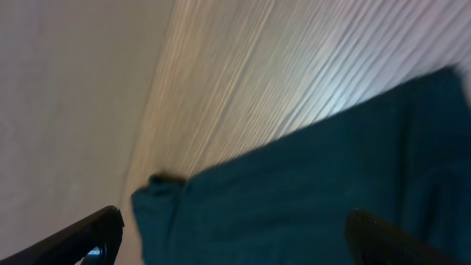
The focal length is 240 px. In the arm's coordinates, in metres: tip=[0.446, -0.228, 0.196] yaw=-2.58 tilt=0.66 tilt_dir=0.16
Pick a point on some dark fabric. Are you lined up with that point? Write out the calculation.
Dark fabric: pixel (378, 160)
Where the gripper would land if it went straight down: (343, 136)
Error right in the picture ≈ 0.034 m
Error up in the picture ≈ -0.020 m
Picture right, in the arm's axes = (cos(yaw), sin(yaw)) = (cos(-2.58), sin(-2.58)) = (-0.846, -0.533)
Picture up, in the arm's axes = (-sin(yaw), cos(yaw)) = (0.533, -0.846)
Move = error right × picture right + error up × picture up = 0.034 × (-0.846, -0.533) + (-0.020) × (0.533, -0.846) = (-0.039, -0.001) m
Target = tip + move = (0.446, -0.228) + (-0.039, -0.001) = (0.407, -0.229) m
Distance to move = √((-0.039)² + (-0.001)²) = 0.039 m
Lined up (within 0.02 m)? 0.039 ≥ 0.02, so no
